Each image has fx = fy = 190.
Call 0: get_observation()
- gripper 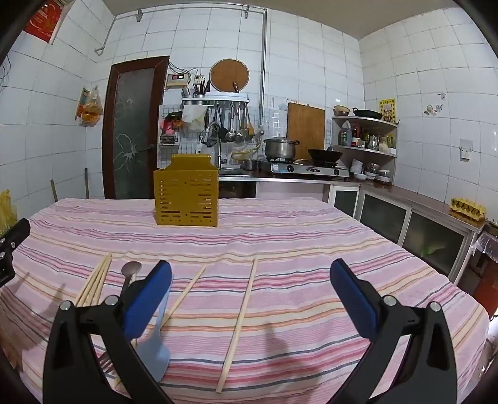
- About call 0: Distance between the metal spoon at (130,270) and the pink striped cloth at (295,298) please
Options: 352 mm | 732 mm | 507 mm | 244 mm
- 244 mm
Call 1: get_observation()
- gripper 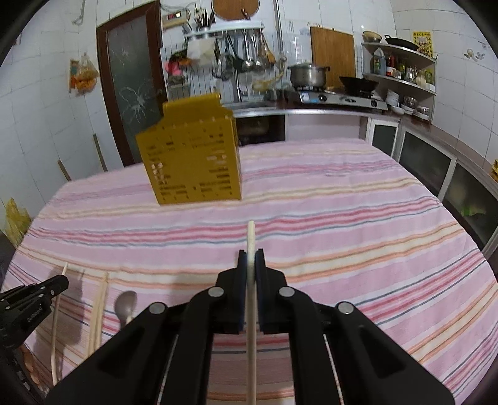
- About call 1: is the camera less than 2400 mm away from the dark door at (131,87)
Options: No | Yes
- Yes
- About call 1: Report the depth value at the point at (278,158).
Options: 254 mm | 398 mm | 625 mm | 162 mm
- 398 mm
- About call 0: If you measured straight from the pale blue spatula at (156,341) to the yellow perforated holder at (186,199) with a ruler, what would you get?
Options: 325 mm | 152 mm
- 325 mm
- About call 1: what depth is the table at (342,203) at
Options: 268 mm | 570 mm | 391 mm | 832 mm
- 268 mm
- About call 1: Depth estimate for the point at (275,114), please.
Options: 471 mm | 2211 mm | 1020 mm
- 1020 mm
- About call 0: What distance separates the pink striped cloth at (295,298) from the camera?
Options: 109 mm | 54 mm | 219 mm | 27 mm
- 219 mm
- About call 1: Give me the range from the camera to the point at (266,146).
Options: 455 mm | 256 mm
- 455 mm
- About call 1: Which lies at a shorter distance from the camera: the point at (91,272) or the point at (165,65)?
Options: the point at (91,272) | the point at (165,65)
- the point at (91,272)
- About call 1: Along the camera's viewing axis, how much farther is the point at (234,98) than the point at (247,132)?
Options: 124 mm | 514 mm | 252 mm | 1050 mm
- 252 mm
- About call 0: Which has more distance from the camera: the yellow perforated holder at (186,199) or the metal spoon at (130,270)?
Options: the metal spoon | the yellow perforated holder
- the yellow perforated holder
